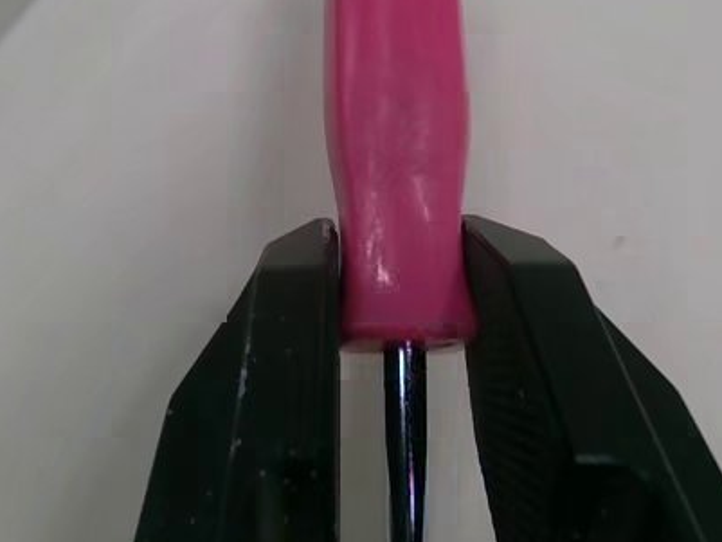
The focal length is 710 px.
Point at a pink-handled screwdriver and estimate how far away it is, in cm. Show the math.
Position in the image: (397, 71)
Opposite edges: (339, 208), (460, 205)
Span in the image = √((460 − 339)² + (208 − 205)²) = 121 px
Actual span ≈ 1.6 cm
Distance = focal length × actual span / span in the image = 710 × 1.6 / 121 = 9.4 cm
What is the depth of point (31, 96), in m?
0.139
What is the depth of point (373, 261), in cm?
8.9
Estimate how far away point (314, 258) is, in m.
0.083
